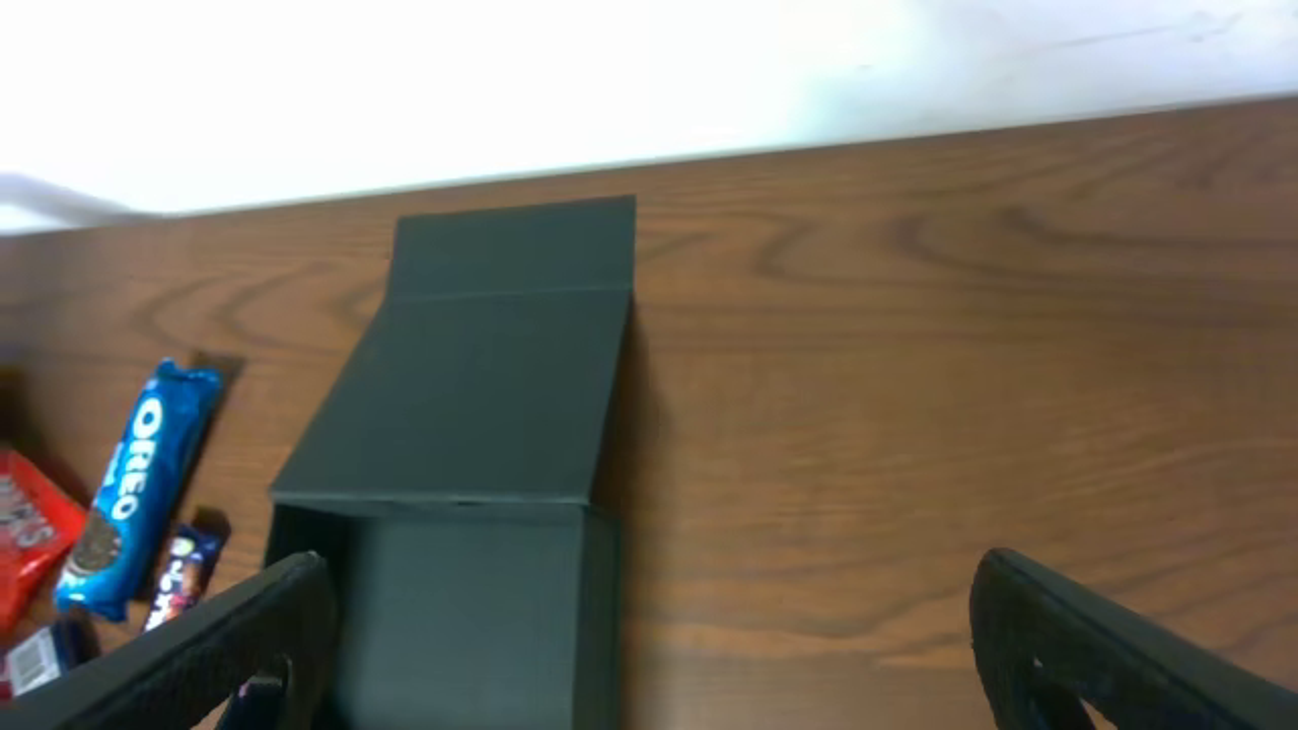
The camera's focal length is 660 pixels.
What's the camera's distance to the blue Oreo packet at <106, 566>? around 44.9 centimeters
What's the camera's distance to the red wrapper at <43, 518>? around 49.6 centimeters
